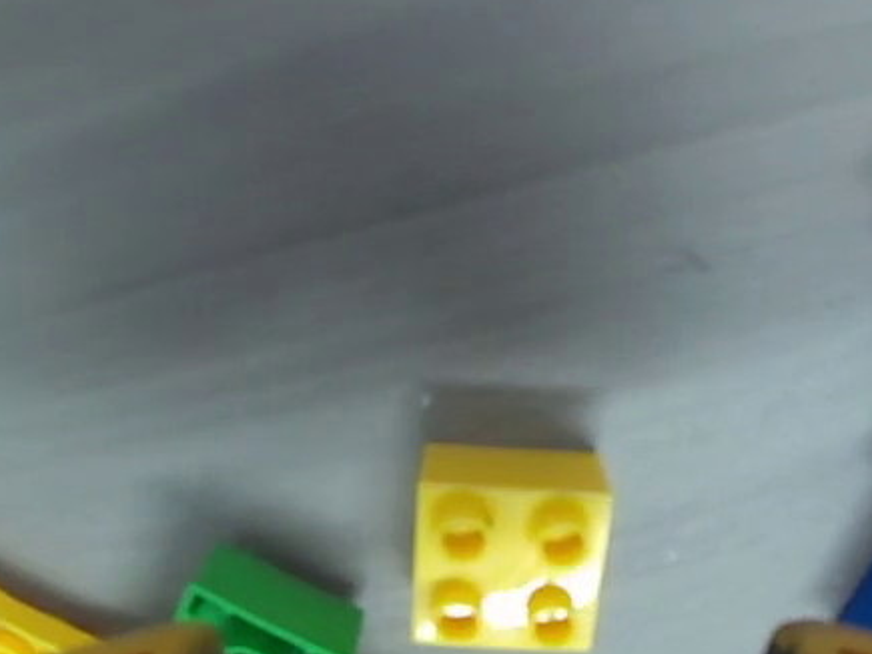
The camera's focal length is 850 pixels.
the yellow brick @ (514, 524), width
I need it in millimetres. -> 32
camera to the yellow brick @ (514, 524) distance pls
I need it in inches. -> 5
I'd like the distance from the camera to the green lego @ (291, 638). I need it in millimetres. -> 133
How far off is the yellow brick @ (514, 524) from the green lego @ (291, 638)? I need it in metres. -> 0.04
